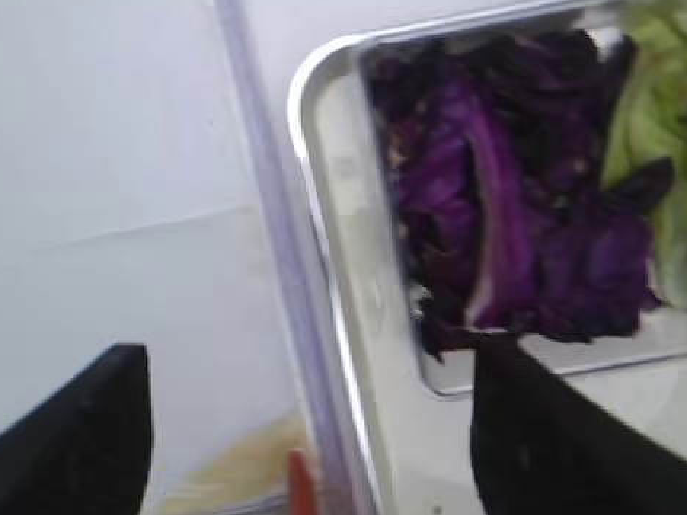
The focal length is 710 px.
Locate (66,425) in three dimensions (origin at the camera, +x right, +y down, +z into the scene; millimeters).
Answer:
(-34, 21, 88)

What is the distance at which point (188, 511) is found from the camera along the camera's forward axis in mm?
316

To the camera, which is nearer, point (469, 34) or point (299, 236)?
point (469, 34)

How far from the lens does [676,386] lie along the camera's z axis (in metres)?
0.32

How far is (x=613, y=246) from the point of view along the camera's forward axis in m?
0.28

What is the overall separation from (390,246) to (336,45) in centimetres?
8.7

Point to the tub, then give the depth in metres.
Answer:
(598, 348), 0.315 metres

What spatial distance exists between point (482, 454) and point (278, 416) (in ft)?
0.68

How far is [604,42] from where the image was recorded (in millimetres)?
294

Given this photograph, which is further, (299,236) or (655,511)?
(299,236)

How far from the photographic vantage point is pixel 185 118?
29.8cm

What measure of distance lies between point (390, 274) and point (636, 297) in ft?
0.32

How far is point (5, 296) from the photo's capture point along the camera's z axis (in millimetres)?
302

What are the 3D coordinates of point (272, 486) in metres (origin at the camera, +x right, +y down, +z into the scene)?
(-0.031, 0.100, 0.317)

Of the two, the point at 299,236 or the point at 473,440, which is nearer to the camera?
the point at 473,440

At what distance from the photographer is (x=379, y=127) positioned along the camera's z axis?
0.950ft

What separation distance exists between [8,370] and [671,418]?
287mm

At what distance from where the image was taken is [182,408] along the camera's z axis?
311 millimetres
